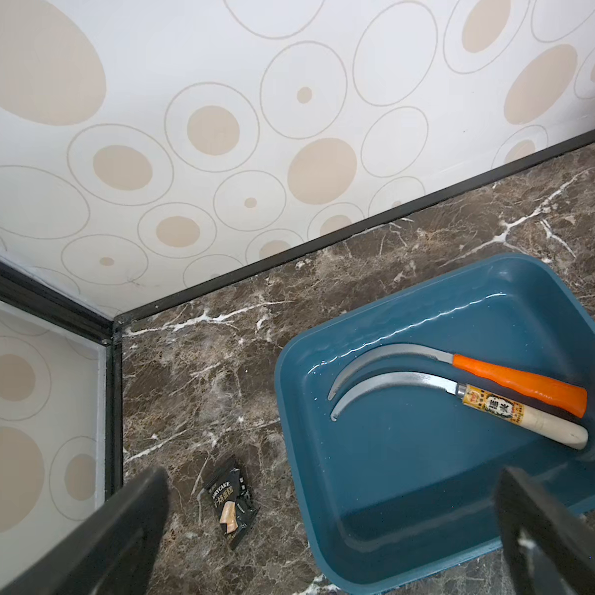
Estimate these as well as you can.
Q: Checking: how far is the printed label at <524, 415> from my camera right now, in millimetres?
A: 370
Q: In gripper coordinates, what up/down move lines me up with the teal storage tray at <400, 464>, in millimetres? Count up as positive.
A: -252
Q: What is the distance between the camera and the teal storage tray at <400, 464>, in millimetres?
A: 390
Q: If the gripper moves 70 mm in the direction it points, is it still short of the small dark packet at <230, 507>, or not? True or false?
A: true
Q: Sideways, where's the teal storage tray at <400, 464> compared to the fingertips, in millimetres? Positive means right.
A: 80
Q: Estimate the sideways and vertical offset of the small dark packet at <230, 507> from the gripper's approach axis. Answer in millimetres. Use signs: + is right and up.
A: -118, -291
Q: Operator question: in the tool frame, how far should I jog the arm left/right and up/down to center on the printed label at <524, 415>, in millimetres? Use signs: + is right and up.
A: 214, -189
